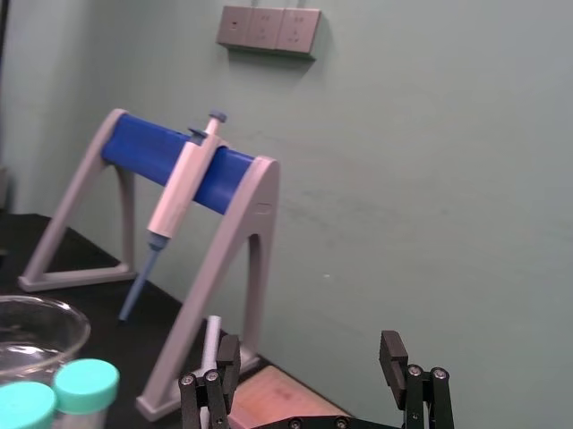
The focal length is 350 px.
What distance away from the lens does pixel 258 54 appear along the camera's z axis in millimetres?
830

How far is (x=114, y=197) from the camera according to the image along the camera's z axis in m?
1.117

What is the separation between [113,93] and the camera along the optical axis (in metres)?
1.102

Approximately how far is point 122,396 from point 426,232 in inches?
21.38

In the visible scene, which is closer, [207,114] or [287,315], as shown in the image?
[287,315]

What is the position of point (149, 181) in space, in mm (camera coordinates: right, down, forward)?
(-405, -111, 1018)

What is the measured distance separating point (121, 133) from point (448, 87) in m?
0.554

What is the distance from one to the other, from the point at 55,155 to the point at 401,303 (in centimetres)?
128.7

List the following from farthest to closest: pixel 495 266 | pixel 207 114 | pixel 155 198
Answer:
pixel 155 198
pixel 207 114
pixel 495 266

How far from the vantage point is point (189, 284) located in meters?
0.942

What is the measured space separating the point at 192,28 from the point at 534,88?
0.807 m

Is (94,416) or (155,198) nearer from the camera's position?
(94,416)

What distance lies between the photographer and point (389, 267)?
0.690 metres

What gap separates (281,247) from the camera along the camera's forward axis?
31.90 inches

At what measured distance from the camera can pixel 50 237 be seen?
0.483 meters

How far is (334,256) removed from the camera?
746 mm

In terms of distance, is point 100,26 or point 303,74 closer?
point 303,74

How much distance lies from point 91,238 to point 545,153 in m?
1.257

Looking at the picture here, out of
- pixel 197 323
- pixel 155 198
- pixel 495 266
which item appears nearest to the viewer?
pixel 197 323

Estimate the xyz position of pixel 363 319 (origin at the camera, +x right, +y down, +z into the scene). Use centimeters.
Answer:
(14.9, 20.3, 71.7)

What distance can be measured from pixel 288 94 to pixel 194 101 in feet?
0.944

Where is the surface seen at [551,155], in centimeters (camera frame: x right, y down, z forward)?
(42.1, -10.4, 56.1)

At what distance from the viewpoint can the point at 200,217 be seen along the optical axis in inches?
36.23
